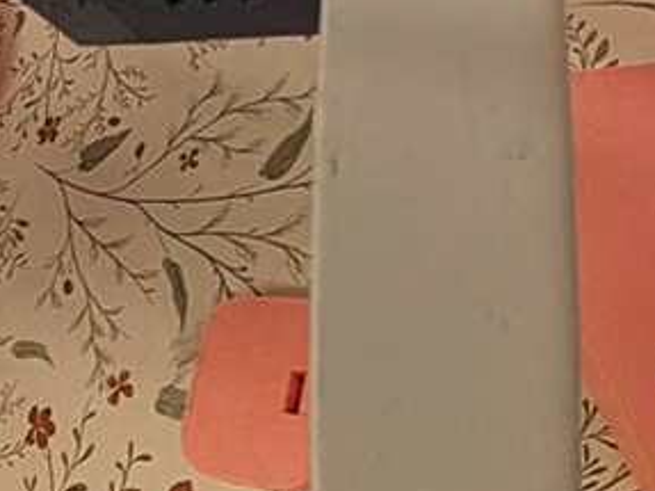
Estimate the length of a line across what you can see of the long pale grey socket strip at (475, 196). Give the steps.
Actual size ≈ 2.5 cm
Endpoints: (316, 196), (571, 196)
Apparent size = 571 − 316 = 255 px
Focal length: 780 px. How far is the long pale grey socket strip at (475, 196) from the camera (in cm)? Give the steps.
Depth = focal length × actual size ÷ apparent size = 780 × 2.5 ÷ 255 = 7.6 cm
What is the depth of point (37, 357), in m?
0.30
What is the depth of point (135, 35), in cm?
12.1
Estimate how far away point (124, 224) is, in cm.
32.4
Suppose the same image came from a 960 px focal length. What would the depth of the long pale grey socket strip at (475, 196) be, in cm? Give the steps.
Depth = focal length × actual size ÷ apparent size = 960 × 2.5 ÷ 255 = 9.4 cm
